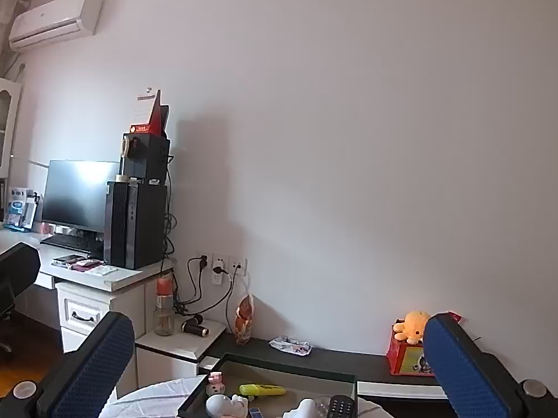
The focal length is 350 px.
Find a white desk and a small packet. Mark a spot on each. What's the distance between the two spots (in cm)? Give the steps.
White desk: at (119, 278), depth: about 121.9 cm
Small packet: at (290, 345), depth: about 152.7 cm
Difference across the image: about 75.3 cm
Depth difference = 152.7 - 121.9 = 30.8 cm
Distance = sqrt(difference across the image^2 + depth difference^2) = sqrt(75.3^2 + 30.8^2) = 81.4 cm
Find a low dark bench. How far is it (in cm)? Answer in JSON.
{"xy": [339, 362], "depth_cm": 143.6}
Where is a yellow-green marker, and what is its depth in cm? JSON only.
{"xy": [262, 390], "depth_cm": 59.9}
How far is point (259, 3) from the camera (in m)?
1.595
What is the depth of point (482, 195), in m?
1.432
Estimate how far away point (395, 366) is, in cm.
132.3
